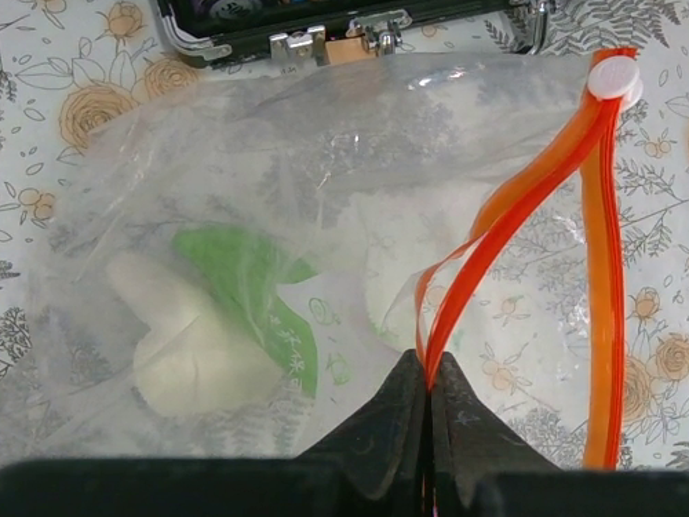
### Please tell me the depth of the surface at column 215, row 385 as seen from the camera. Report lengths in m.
0.315 meters

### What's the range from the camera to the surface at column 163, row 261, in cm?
32.3 centimeters

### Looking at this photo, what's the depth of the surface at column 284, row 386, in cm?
31.7 centimeters

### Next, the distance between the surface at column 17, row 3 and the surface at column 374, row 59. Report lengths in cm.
18.2 centimeters

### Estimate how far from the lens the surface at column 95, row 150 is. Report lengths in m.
0.327 meters

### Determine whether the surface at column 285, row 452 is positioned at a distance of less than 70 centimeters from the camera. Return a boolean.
True

